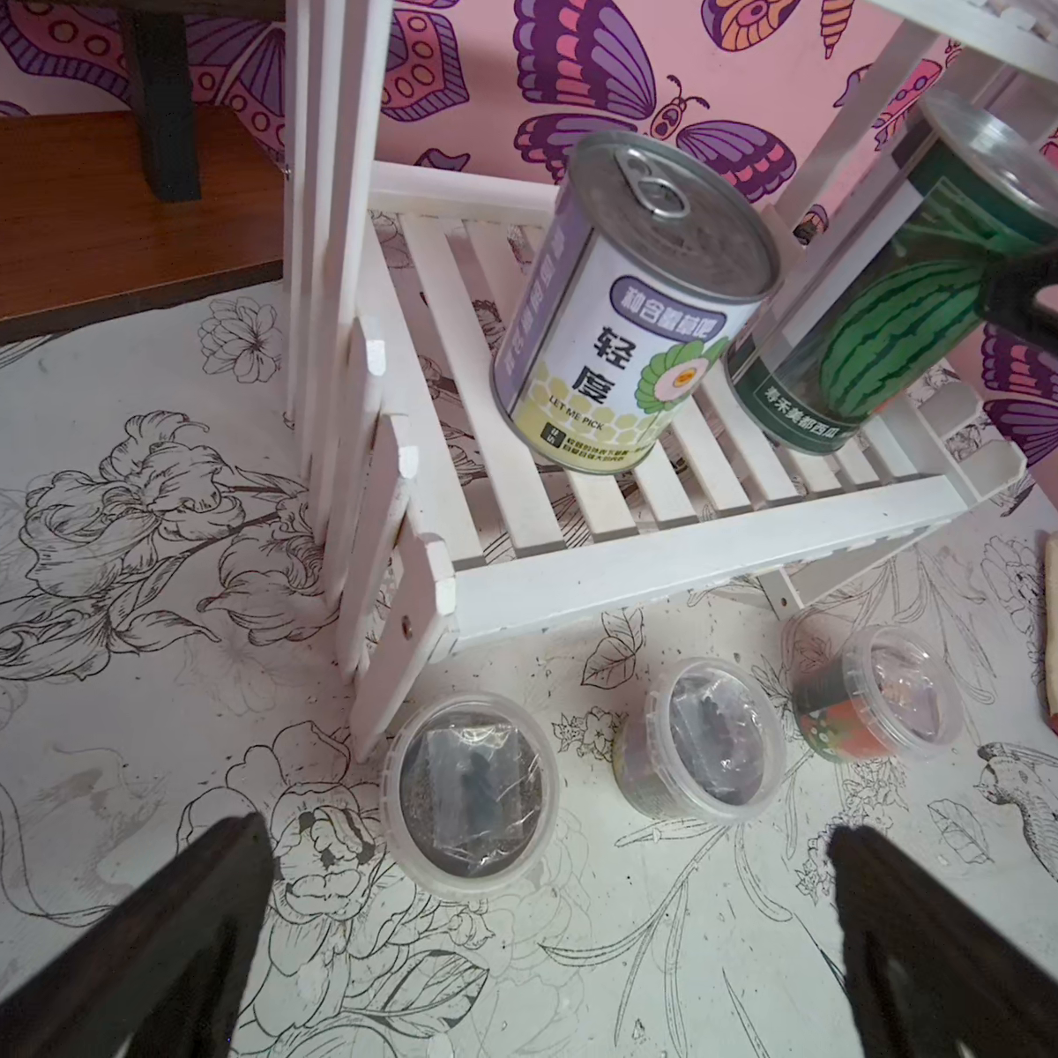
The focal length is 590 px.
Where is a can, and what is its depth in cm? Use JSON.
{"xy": [657, 270], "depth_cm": 16.4}
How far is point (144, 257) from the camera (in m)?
0.348
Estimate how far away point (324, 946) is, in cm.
23.8
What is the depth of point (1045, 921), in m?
0.365
